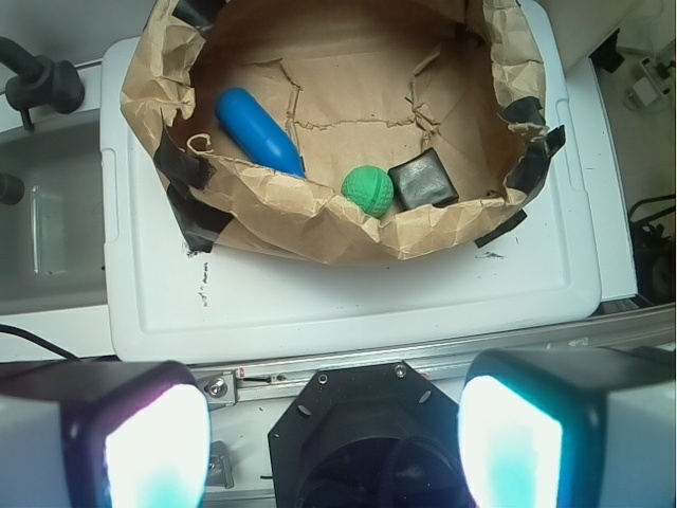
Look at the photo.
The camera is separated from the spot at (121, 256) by 29.2 centimeters.
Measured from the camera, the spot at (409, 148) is 29.4 centimeters away.
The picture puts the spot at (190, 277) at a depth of 28.9 centimeters.
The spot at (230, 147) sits 29.3 centimeters from the camera.
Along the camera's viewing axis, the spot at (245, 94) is 27.4 centimeters out.
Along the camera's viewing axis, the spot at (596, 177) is 28.7 centimeters out.
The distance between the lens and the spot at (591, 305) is 27.8 centimeters.
